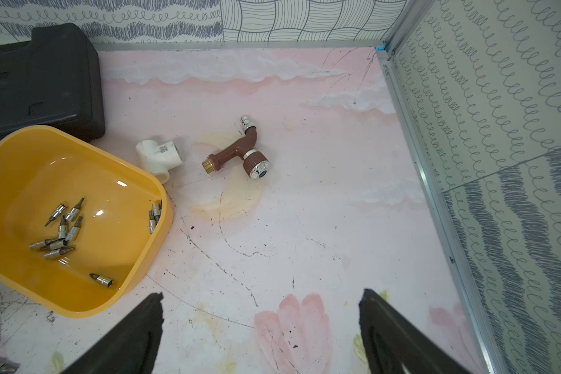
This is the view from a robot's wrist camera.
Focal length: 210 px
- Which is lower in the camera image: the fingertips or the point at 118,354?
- the point at 118,354
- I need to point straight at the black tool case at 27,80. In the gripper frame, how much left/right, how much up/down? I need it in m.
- 0.342 metres to the left, 0.076 metres up
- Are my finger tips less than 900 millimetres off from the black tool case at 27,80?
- yes
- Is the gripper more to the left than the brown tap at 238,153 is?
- no
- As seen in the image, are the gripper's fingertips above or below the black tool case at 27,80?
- below
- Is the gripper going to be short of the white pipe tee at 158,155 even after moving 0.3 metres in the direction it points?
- no
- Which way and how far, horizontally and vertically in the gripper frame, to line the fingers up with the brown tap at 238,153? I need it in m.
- 0.036 metres to the left, 0.024 metres down
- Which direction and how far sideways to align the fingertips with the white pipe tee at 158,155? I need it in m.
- 0.153 metres to the left
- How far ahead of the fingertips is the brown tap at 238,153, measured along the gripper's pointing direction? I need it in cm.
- 26.0 centimetres
